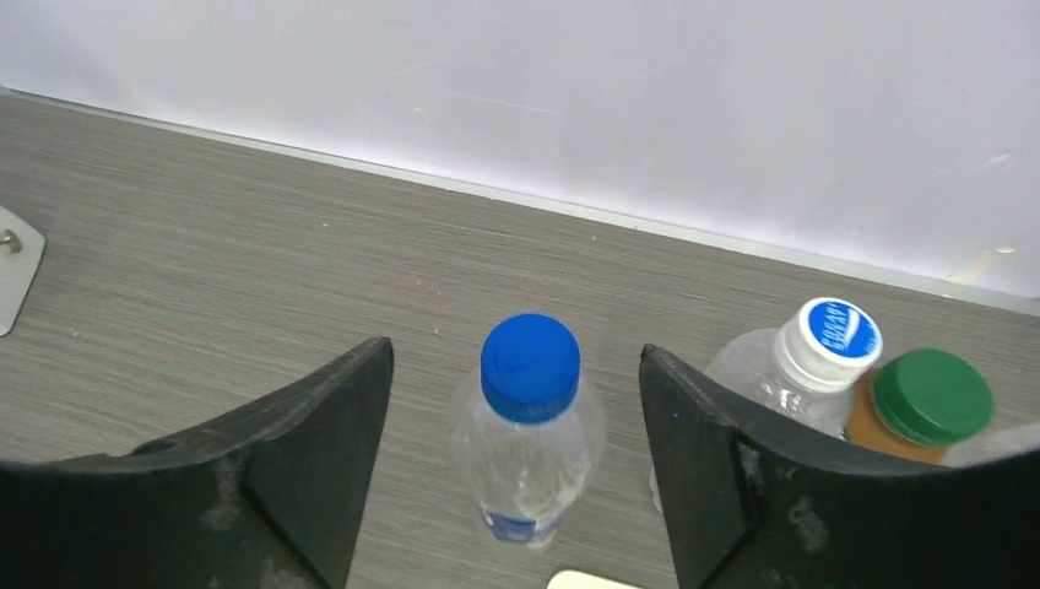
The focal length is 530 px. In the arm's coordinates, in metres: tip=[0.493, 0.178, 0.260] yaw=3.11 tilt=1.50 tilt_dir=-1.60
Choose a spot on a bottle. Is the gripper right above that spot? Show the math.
Bottle: pixel (529, 423)
Where the gripper would land: (512, 361)
Error right in the image ~ 0.005 m
Error up in the image ~ -0.011 m
Image right, in the arm's axes = (cos(yaw), sin(yaw)) = (cos(3.11), sin(3.11)) = (-1.000, 0.032)
Image up, in the arm's axes = (-sin(yaw), cos(yaw)) = (-0.032, -1.000)
Move = error right * image right + error up * image up = 0.005 * (-1.000, 0.032) + (-0.011) * (-0.032, -1.000) = (-0.005, 0.011) m
Target = tip + move = (0.493, 0.178) + (-0.005, 0.011) = (0.488, 0.189) m
Length of the move = sqrt((-0.005)**2 + 0.011**2) = 0.012 m
Lined up (within 0.02 m)? 0.012 < 0.02, so yes
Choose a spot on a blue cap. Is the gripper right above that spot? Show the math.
Blue cap: pixel (529, 356)
Where the gripper would land: (512, 361)
Error right in the image ~ 0.005 m
Error up in the image ~ 0.002 m
Image right, in the arm's axes = (cos(yaw), sin(yaw)) = (cos(3.11), sin(3.11)) = (-1.000, 0.032)
Image up, in the arm's axes = (-sin(yaw), cos(yaw)) = (-0.032, -1.000)
Move = error right * image right + error up * image up = 0.005 * (-1.000, 0.032) + 0.002 * (-0.032, -1.000) = (-0.005, -0.002) m
Target = tip + move = (0.493, 0.178) + (-0.005, -0.002) = (0.488, 0.176) m
Length of the move = sqrt((-0.005)**2 + (-0.002)**2) = 0.005 m
Lined up (within 0.02 m)? 0.005 < 0.02, so yes
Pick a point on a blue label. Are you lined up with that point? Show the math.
Blue label: pixel (843, 328)
Where the gripper would land: (512, 361)
Error right in the image ~ 0.122 m
Error up in the image ~ 0.031 m
Image right, in the arm's axes = (cos(yaw), sin(yaw)) = (cos(3.11), sin(3.11)) = (-1.000, 0.032)
Image up, in the arm's axes = (-sin(yaw), cos(yaw)) = (-0.032, -1.000)
Move = error right * image right + error up * image up = 0.122 * (-1.000, 0.032) + 0.031 * (-0.032, -1.000) = (-0.123, -0.027) m
Target = tip + move = (0.493, 0.178) + (-0.123, -0.027) = (0.370, 0.151) m
Length of the move = sqrt((-0.123)**2 + (-0.027)**2) = 0.126 m
Lined up (within 0.02 m)? 0.126 >= 0.02, so no
